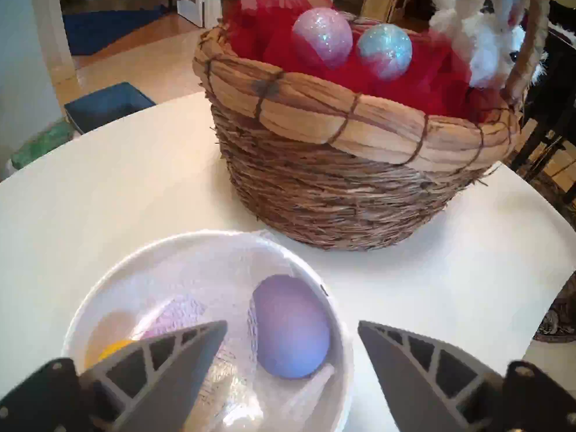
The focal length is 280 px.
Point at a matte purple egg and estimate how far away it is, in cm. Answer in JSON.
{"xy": [291, 328], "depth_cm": 14.3}
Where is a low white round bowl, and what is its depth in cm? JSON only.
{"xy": [339, 345], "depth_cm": 14.0}
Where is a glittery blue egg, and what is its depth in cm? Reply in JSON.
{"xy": [385, 51], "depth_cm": 17.4}
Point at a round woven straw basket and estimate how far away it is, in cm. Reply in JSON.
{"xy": [343, 152], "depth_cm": 14.0}
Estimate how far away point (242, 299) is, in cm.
17.3
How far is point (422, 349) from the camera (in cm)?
8.7
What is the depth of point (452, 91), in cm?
19.2
